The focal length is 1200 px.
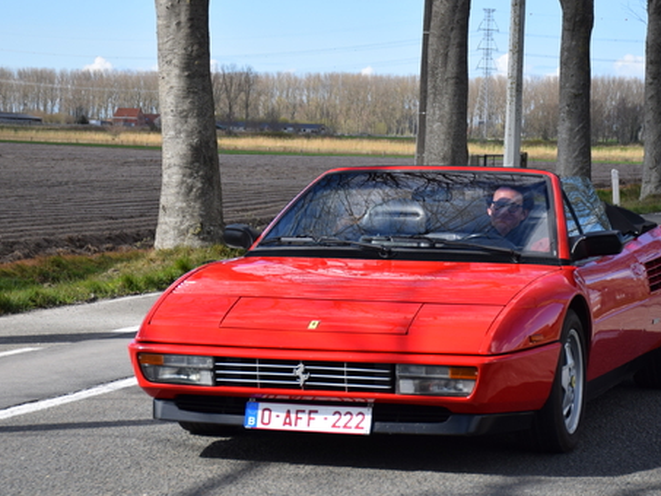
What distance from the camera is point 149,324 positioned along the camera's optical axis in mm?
5398

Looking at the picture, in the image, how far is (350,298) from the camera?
17.4ft

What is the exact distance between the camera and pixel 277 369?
16.6 ft

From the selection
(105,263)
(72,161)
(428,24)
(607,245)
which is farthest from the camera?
(72,161)

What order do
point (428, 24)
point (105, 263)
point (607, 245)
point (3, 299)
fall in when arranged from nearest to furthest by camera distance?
point (607, 245)
point (3, 299)
point (105, 263)
point (428, 24)

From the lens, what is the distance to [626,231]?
7.41 metres

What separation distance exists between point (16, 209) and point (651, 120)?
646 inches

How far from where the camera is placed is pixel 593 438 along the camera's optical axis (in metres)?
5.91

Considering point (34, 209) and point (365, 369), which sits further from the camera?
point (34, 209)

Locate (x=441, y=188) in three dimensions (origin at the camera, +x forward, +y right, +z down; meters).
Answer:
(6.47, 0.60, -0.32)

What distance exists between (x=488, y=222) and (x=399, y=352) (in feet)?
4.80

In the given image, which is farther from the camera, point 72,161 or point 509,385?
point 72,161

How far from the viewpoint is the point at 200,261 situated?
47.6ft

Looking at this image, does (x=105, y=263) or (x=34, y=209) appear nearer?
(x=105, y=263)

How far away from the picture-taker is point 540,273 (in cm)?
566

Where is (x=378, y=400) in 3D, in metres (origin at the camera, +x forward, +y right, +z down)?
(4.99, 0.20, 0.64)

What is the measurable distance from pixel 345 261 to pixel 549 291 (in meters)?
1.07

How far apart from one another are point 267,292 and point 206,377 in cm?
52

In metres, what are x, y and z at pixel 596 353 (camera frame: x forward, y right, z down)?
(5.97, 1.33, 0.53)

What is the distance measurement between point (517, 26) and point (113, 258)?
9.29 metres

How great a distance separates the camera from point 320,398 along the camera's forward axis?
505cm

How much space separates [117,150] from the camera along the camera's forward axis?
7629 cm

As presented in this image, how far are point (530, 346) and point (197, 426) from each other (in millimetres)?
1647
